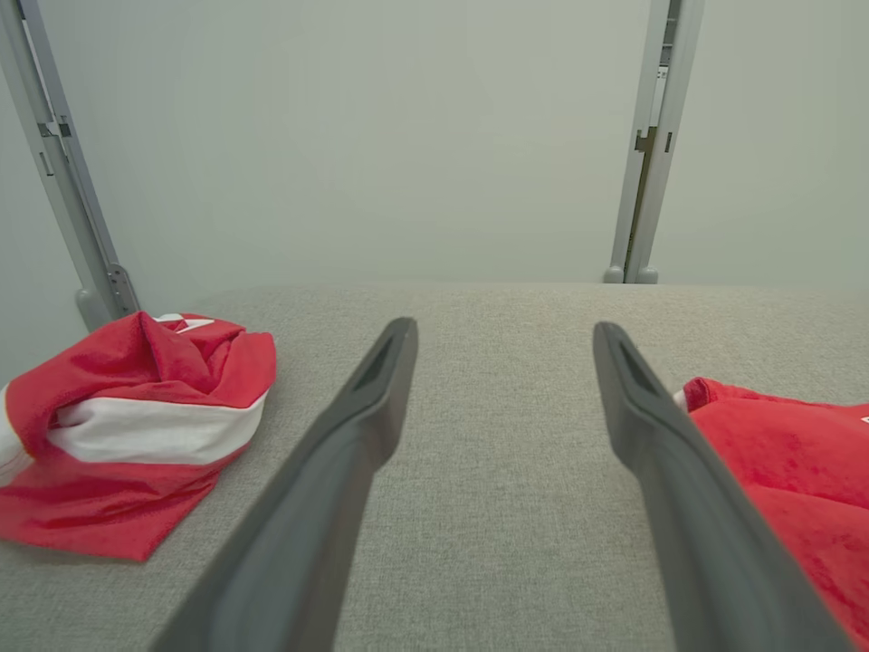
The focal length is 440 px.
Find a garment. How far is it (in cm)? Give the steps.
Position in the image: (115, 428)
Edges: (95, 554), (146, 314)
Size in pixels = sqrt((146 - 95)^2 + (554 - 314)^2) = 245 px
Physical size ≈ 12.2 cm
Distance = focal length * physical size / size in pixels = 440 * 12.2 / 245 = 21.9 cm
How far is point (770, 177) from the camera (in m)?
0.82
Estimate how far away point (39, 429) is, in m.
0.20
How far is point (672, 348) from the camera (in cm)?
37.9
